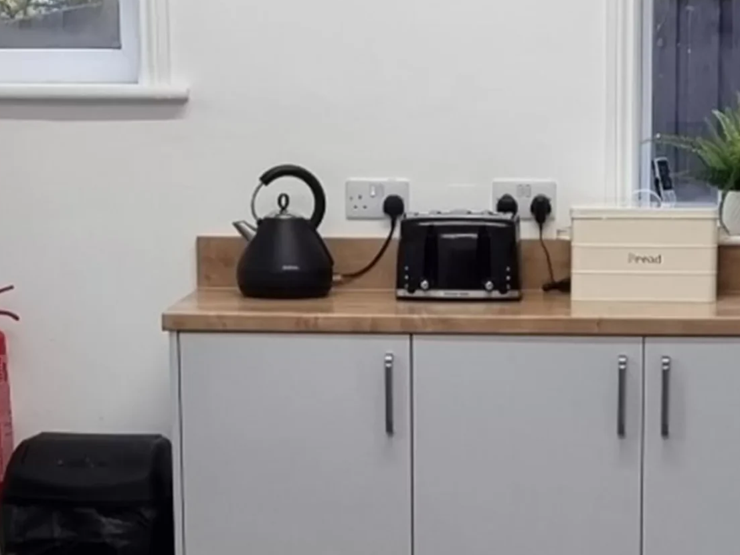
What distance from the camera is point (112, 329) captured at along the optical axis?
4269mm

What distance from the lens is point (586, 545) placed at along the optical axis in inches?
147

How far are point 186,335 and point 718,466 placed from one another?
1.13 meters

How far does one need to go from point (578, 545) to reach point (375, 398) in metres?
0.52

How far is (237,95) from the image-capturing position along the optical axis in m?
4.19

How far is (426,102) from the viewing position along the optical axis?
13.6ft

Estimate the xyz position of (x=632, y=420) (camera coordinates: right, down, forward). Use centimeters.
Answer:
(54, 29, 370)

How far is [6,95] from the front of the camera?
4.21m

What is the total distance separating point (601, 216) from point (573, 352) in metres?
0.35

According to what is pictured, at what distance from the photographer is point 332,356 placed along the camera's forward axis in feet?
12.3

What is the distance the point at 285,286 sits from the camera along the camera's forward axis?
12.9 ft

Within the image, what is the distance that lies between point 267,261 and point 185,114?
1.57ft

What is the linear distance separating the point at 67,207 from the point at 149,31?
45cm

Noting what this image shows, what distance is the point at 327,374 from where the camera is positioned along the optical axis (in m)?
3.75

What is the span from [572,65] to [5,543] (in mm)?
1640

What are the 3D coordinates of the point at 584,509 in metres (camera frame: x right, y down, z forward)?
(0.44, 0.48, 3.73)

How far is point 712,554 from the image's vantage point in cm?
372

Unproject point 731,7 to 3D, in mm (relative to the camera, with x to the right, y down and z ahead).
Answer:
(848, -635, 4250)
